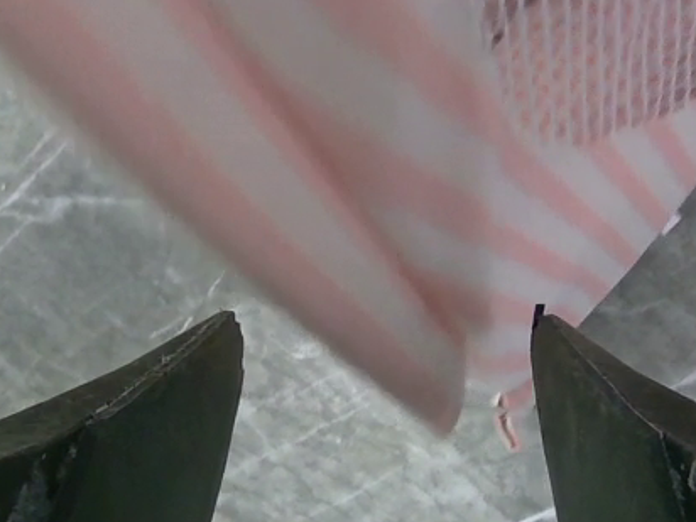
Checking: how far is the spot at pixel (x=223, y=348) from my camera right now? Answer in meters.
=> 0.136
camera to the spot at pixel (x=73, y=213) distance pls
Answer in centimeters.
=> 39.3
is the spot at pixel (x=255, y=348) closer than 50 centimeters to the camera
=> Yes.
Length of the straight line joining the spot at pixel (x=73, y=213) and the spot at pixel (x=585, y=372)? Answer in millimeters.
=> 351
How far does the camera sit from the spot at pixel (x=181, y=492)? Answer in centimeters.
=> 11.4
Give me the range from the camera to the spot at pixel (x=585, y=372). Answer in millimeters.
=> 104
